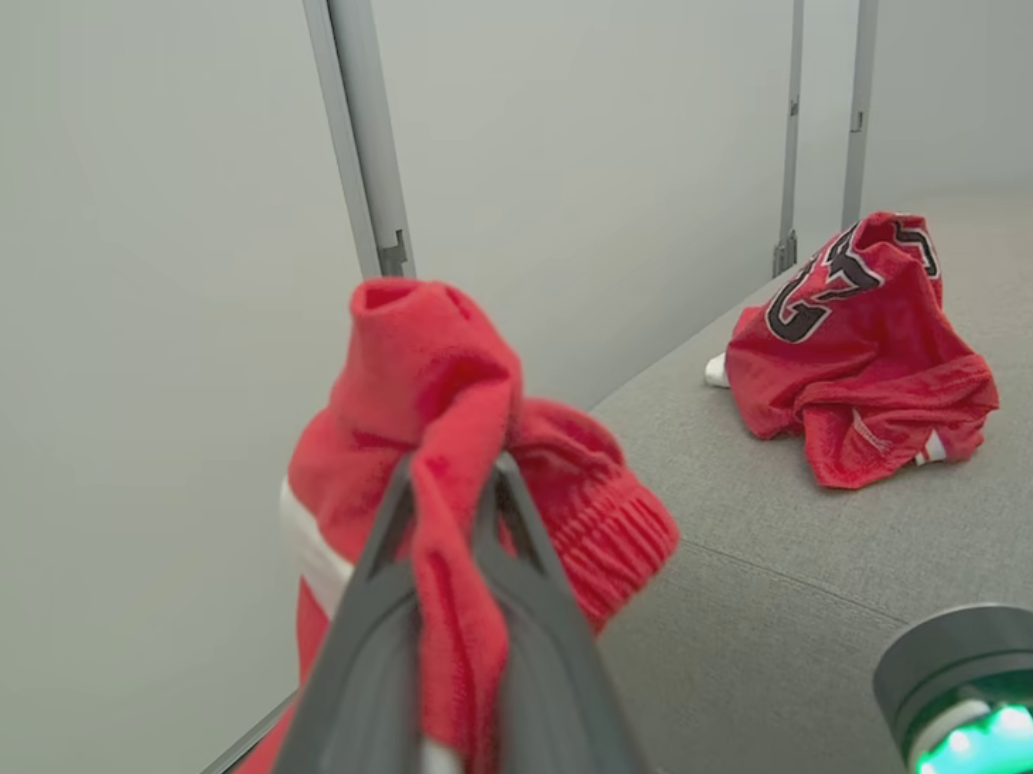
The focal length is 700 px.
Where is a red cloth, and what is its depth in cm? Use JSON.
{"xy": [853, 370], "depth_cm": 47.9}
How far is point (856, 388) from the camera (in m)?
0.466
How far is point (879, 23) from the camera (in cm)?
117.3
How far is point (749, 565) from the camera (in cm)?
44.4
